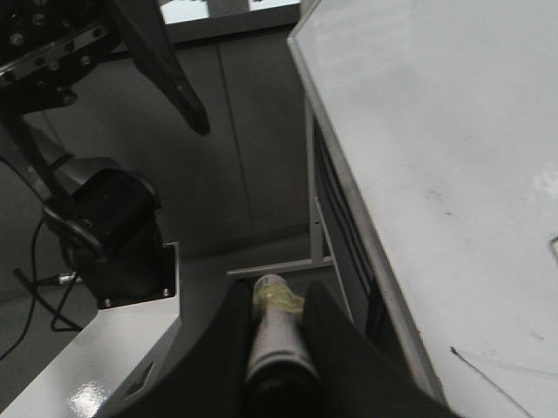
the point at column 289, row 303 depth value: 11 centimeters.
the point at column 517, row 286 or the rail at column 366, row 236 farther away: The rail at column 366, row 236.
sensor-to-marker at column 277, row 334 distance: 9 centimeters.
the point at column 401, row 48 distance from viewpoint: 50 centimeters.
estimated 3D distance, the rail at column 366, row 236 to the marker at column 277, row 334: 35 centimeters.
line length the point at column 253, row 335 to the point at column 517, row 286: 27 centimeters.
